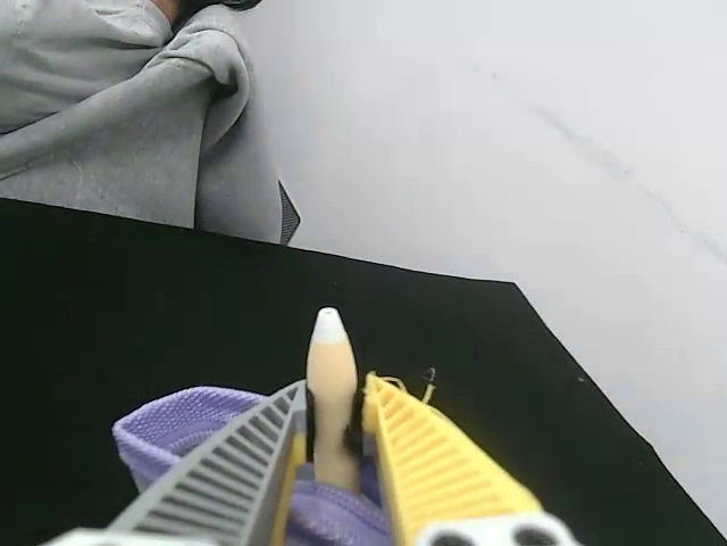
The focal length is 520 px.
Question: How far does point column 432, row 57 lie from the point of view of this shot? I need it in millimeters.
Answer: 1009 millimetres

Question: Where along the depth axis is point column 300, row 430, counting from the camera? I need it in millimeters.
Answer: 122 millimetres

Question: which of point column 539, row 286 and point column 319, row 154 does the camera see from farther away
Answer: point column 319, row 154

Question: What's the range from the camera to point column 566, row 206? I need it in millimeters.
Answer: 799 millimetres

